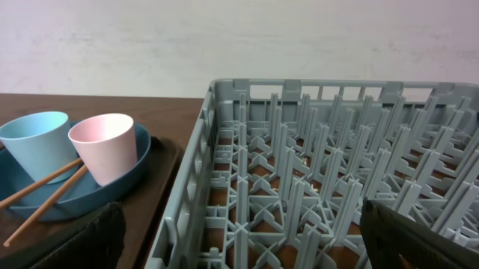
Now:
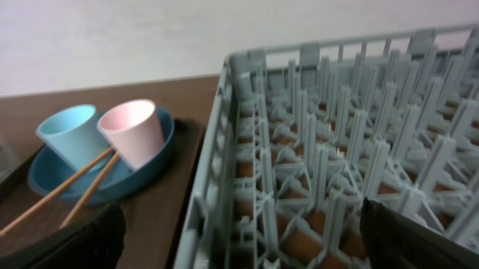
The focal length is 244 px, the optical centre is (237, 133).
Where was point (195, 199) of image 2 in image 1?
[165, 224]
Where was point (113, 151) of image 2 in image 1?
[80, 163]
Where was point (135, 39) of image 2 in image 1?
[122, 53]
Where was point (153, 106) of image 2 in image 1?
[131, 121]
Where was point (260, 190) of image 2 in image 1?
[233, 220]
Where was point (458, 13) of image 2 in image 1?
[421, 73]
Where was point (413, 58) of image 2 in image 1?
[384, 106]
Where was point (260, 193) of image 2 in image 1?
[231, 223]
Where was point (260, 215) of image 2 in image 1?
[232, 246]
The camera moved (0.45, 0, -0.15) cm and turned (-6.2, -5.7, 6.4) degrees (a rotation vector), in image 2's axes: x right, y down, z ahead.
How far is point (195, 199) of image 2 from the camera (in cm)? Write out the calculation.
Match in image 1: (165, 224)
Lens distortion: small
Corrected for the turn = (165, 224) rotated by (6.2, 5.7, -6.4) degrees = (201, 199)
Disparity in x = 201 − 195 = 6 px, too small to triangulate
Depth ≈ 18.8 cm
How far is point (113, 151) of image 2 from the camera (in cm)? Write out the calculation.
Match in image 1: (80, 163)
Lens distortion: small
Corrected for the turn = (80, 163) rotated by (6.2, 5.7, -6.4) degrees = (116, 150)
Disparity in x = 116 − 113 = 3 px, too small to triangulate
Depth ≈ 36.9 cm
